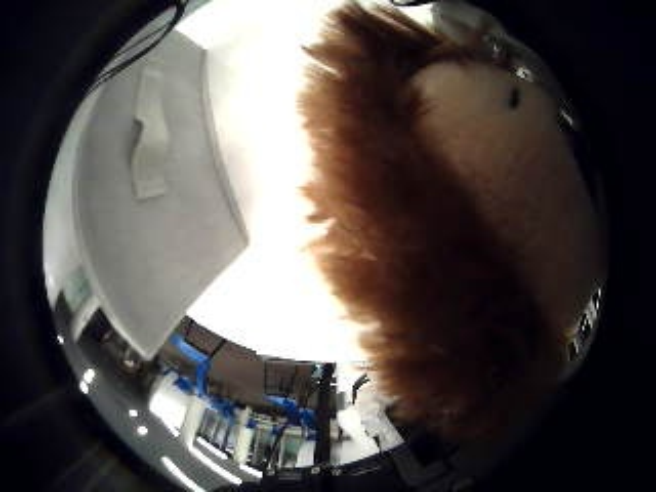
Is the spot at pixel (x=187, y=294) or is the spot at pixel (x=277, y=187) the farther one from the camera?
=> The spot at pixel (x=277, y=187) is the more distant one.
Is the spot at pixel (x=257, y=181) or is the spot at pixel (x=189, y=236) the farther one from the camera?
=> The spot at pixel (x=257, y=181) is the more distant one.
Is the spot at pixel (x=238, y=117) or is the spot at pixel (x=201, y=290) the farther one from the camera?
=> The spot at pixel (x=238, y=117) is the more distant one.
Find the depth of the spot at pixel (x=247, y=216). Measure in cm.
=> I'd say 16.9 cm.
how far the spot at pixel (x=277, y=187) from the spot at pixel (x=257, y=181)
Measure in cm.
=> Best guess: 2.5 cm.
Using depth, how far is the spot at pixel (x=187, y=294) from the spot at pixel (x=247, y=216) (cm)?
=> Around 10.9 cm, point to point.
